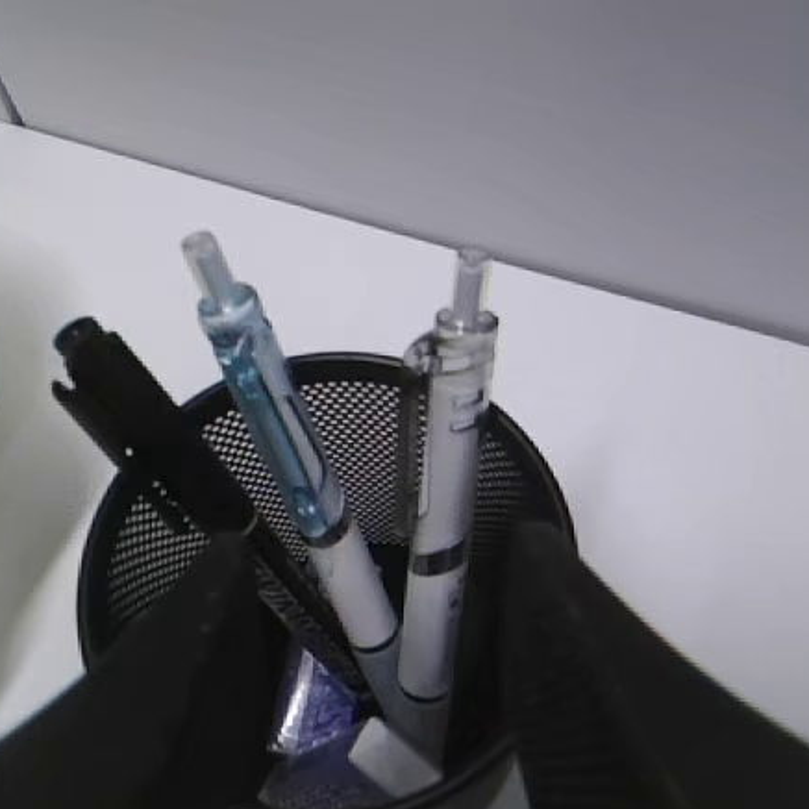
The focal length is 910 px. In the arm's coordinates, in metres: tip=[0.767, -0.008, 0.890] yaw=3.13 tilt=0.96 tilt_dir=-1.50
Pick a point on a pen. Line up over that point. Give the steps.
Pen: at (234, 323)
Going straight down, the gripper lands at: (420, 713)
Offset right in the picture ≈ -0.019 m
Offset up in the picture ≈ 0.039 m
Picture right, in the arm's axes = (cos(yaw), sin(yaw)) = (cos(3.13), sin(3.13)) = (-1.000, 0.012)
Picture up, in the arm's axes = (-sin(yaw), cos(yaw)) = (-0.012, -1.000)
Move = offset right × picture right + offset up × picture up = -0.019 × (-1.000, 0.012) + 0.039 × (-0.012, -1.000) = (0.019, -0.039) m
Goal = tip + move = (0.767, -0.008) + (0.019, -0.039) = (0.786, -0.047) m
Length of the move = √(0.019² + (-0.039)²) = 0.043 m
Already lined up (within 0.02 m)? 0.043 ≥ 0.02, so no
